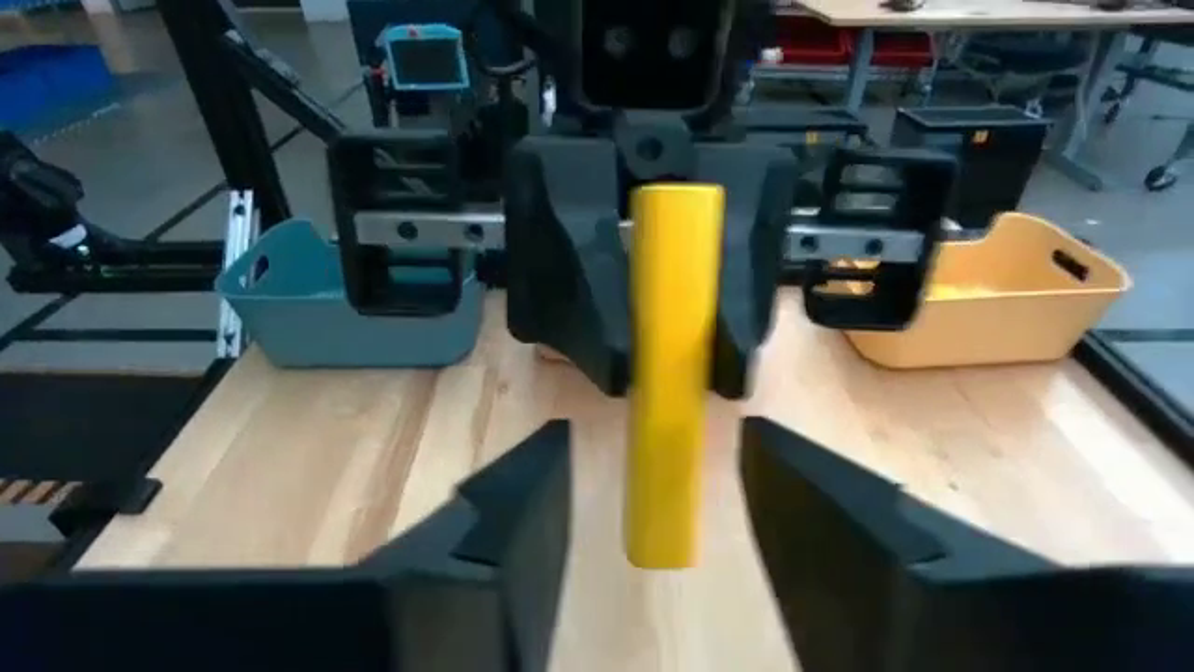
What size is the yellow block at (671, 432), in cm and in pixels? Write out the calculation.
True span: about 7.4 cm
Edge pixels: (668, 568), (677, 184)
Apparent span = sqrt((677 - 668)^2 + (568 - 184)^2) = 384 px
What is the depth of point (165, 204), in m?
2.772
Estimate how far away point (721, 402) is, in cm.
46.8
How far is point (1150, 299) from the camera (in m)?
2.068
